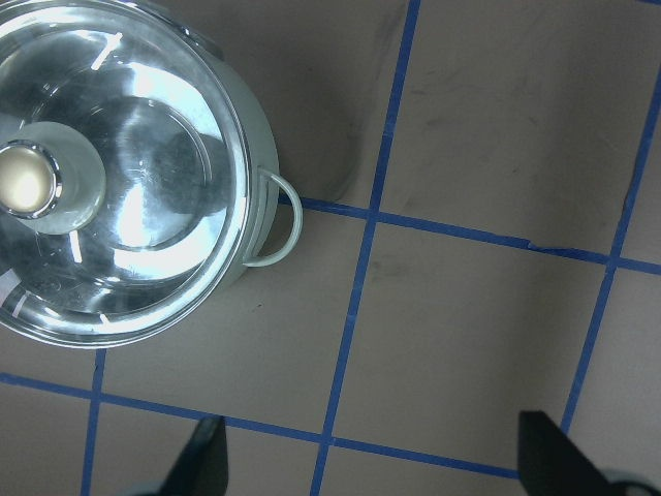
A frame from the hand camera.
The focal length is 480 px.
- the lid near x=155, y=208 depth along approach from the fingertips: 21.8 cm
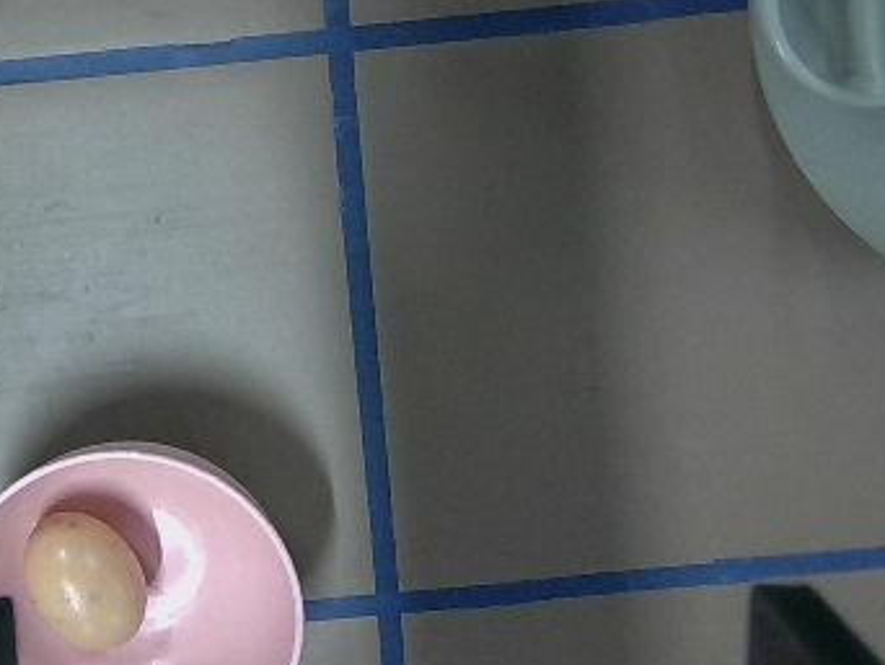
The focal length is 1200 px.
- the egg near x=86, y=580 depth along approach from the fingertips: 29.3 cm
